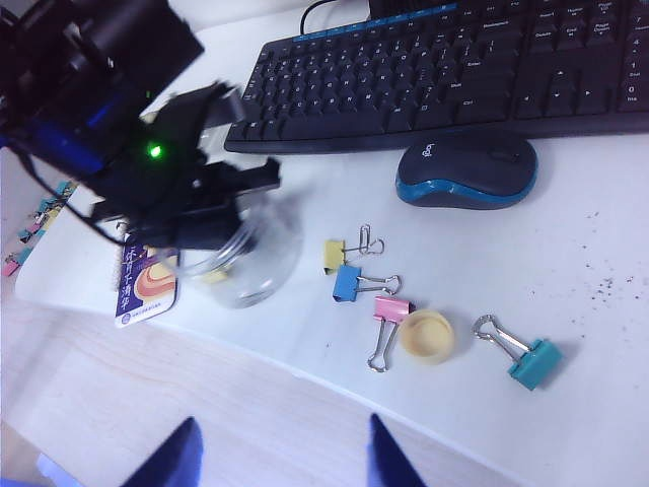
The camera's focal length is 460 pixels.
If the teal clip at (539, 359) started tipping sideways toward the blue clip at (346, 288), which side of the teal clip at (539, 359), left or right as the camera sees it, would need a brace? left
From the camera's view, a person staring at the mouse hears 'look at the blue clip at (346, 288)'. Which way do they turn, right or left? left
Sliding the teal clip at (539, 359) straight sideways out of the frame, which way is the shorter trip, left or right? right
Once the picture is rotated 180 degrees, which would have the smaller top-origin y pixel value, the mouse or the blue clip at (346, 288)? the blue clip
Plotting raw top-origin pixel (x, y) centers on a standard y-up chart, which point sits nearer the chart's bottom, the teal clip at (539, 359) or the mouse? the mouse
